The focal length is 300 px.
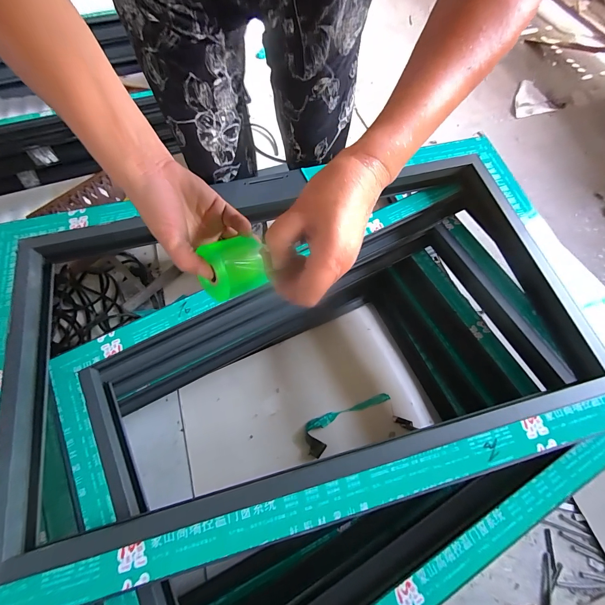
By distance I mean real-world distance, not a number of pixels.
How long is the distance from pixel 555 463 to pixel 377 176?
54.4 centimetres

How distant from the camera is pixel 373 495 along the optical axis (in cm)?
38.4

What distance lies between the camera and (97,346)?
520mm

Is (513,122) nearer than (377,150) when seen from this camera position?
No

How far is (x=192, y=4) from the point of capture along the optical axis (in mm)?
381

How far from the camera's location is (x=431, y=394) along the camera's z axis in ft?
2.604

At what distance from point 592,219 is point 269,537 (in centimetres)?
152.0

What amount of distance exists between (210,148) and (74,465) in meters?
0.550

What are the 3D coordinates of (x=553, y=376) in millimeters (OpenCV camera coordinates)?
(502, 148, 596)

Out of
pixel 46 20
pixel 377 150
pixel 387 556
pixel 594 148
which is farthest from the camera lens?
pixel 594 148

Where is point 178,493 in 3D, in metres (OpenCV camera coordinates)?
(-0.314, 0.484, 0.756)

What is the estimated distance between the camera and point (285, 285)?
0.248 meters

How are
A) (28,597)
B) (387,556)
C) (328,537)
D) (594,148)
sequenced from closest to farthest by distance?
(28,597)
(387,556)
(328,537)
(594,148)

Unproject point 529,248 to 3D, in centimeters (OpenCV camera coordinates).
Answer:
(41.6, -9.9, 54.6)

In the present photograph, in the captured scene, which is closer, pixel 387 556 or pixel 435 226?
pixel 387 556

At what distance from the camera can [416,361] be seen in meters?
0.809

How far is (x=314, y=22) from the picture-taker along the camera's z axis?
0.415m

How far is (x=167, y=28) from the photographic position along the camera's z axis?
391 mm

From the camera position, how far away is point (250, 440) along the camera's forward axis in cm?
81.7

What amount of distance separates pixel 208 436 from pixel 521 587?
84.7 cm

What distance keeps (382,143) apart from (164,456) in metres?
0.882

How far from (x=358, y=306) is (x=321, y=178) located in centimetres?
77.0

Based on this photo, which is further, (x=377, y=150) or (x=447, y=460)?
(x=447, y=460)
